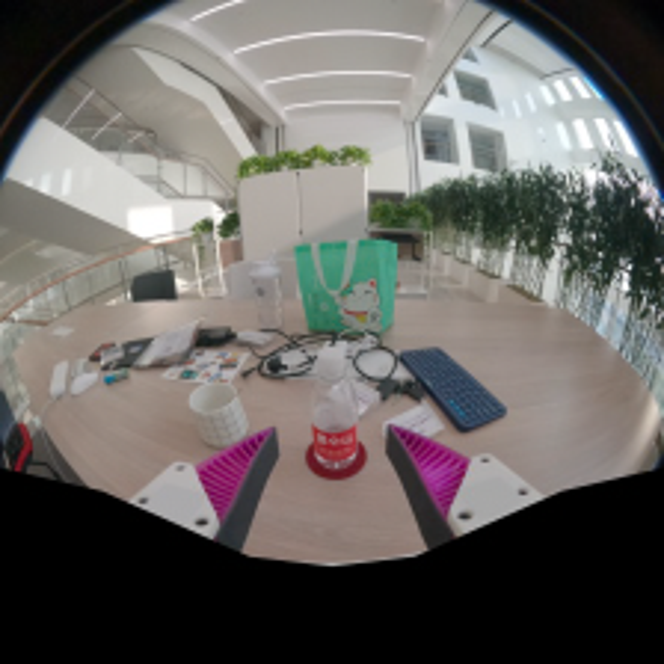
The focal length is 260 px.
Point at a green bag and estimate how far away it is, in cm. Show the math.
Location: (351, 286)
Edges: (345, 244), (345, 327)
Size in the image = 327 - 244 = 83 px
Actual size ≈ 22.1 cm
Depth = focal length * actual size / size in the image = 260 * 22.1 / 83 = 69.2 cm
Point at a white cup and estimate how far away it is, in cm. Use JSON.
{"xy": [223, 419], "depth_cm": 34.3}
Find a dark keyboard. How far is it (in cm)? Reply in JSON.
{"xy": [469, 404], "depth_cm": 41.6}
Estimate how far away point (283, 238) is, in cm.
294.0
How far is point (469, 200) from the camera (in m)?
3.25
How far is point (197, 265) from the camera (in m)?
3.31
